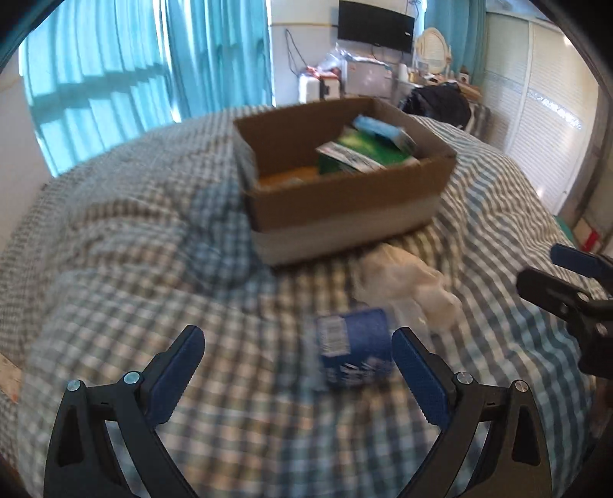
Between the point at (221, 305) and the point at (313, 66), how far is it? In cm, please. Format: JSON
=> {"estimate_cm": 220}
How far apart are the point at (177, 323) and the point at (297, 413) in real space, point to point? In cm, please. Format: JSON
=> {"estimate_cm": 12}
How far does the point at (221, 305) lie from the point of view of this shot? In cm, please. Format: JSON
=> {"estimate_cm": 22}
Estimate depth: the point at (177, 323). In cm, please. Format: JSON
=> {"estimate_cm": 17}
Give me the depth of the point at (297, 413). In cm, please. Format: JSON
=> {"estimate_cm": 16}
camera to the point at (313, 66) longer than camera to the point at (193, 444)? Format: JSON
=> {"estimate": true}
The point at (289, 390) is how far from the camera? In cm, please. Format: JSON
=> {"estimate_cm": 17}
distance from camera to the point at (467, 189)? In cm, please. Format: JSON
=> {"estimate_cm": 30}
